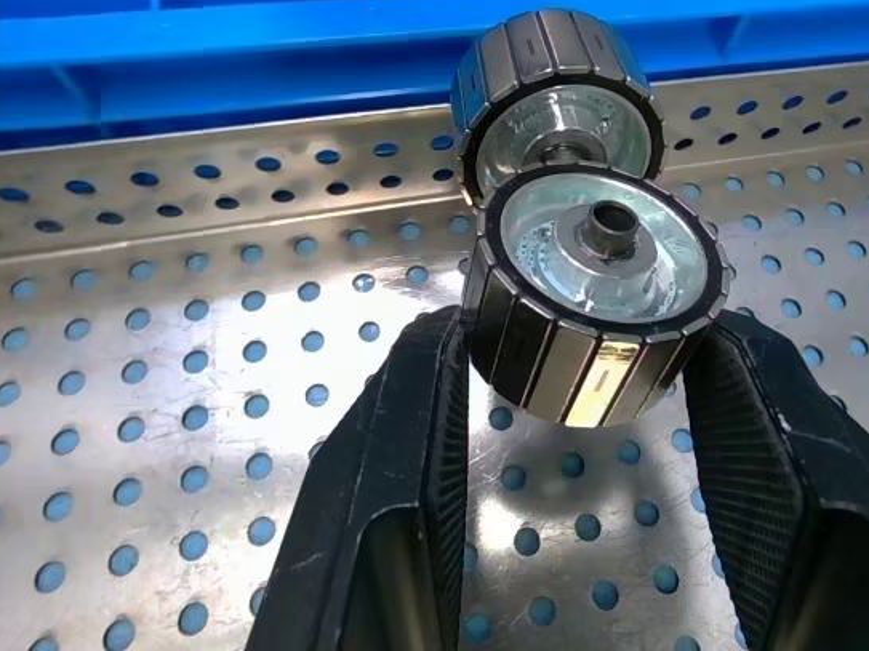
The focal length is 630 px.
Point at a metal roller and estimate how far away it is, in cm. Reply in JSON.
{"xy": [597, 283], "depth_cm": 8.4}
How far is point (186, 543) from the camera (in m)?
0.138
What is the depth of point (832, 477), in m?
0.061
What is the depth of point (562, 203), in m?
0.096
